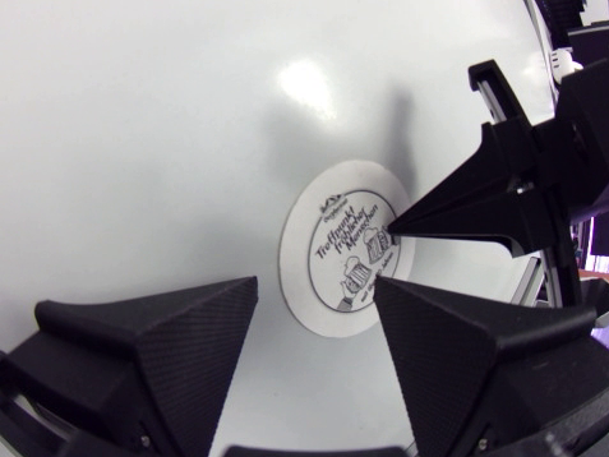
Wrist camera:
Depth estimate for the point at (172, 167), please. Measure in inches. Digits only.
4.1
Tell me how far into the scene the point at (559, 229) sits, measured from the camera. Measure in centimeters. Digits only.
10.2
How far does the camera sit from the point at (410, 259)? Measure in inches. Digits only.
7.4
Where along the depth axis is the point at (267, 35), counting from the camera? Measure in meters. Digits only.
0.115
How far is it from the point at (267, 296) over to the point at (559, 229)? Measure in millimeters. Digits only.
150
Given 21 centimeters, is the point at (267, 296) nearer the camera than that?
yes
